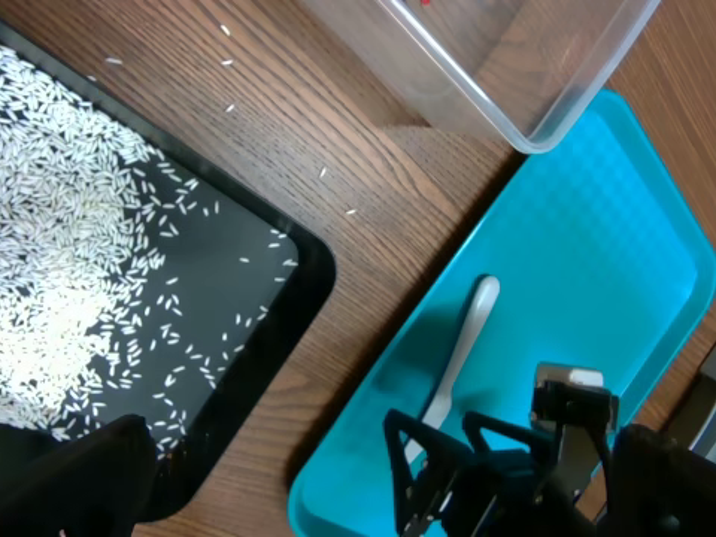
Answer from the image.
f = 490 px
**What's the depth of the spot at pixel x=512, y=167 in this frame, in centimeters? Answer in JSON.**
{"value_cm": 36}

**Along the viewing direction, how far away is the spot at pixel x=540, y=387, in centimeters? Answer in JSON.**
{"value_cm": 27}

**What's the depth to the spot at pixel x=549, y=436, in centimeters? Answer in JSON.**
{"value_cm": 27}

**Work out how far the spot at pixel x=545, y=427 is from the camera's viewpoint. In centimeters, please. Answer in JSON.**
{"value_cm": 27}

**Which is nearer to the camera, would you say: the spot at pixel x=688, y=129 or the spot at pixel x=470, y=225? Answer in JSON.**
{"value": "spot at pixel x=470, y=225"}

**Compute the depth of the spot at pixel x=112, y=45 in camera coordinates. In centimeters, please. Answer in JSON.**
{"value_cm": 24}

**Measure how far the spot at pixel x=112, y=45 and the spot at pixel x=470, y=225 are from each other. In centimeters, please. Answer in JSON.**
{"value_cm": 25}

